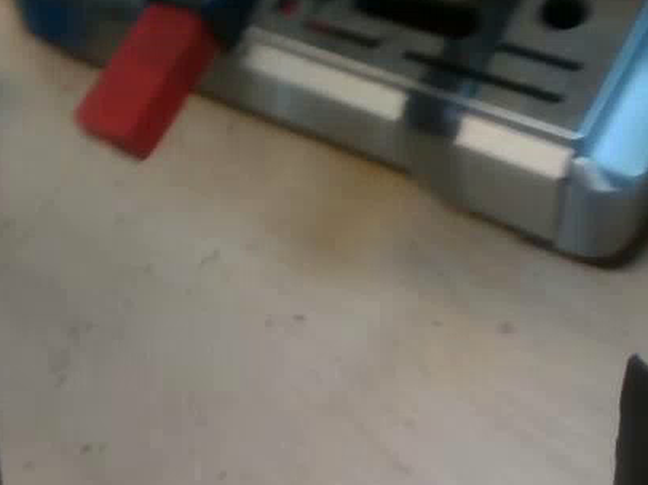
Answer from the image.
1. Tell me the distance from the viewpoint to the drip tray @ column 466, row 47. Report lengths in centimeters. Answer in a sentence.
From the viewpoint of this photo, the drip tray @ column 466, row 47 is 38.6 centimeters away.
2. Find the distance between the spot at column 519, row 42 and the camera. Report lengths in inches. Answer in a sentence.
Looking through the camera, the spot at column 519, row 42 is about 15.0 inches away.
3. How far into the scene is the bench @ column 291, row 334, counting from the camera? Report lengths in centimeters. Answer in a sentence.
The estimated depth of the bench @ column 291, row 334 from the camera is 40.8 centimeters.
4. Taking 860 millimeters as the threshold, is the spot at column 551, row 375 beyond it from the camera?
no
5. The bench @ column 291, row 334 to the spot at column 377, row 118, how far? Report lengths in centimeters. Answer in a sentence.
As the crow flies, the bench @ column 291, row 334 to the spot at column 377, row 118 is 9.7 centimeters.
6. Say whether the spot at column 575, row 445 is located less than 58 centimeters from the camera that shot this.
yes
